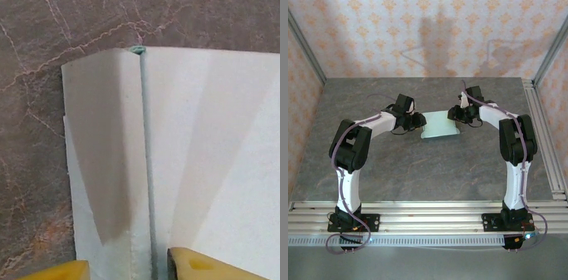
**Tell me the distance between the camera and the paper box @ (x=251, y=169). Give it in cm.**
11.5 centimeters.

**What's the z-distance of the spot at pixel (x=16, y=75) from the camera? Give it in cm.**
10.5 centimeters.

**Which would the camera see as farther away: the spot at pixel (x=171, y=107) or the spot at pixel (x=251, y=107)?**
The spot at pixel (x=251, y=107).

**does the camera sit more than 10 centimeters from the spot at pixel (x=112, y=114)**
Nope.

